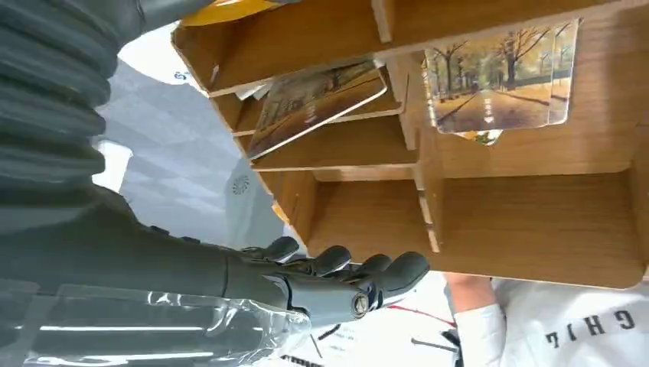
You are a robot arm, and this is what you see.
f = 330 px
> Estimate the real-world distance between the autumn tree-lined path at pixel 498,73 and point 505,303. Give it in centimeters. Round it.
71
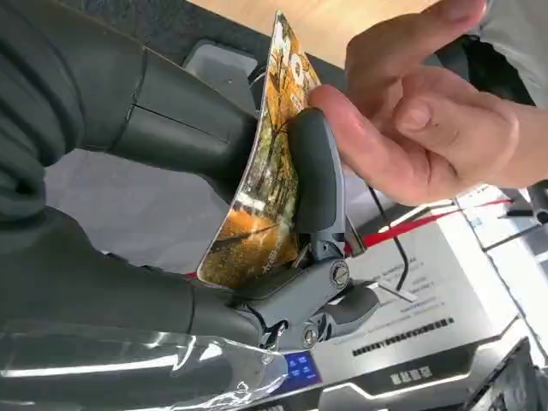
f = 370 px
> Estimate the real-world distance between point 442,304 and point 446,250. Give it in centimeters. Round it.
68
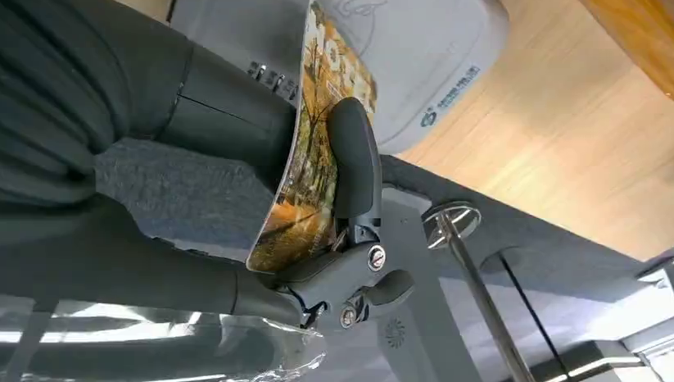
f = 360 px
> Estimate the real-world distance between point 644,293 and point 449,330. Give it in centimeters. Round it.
309
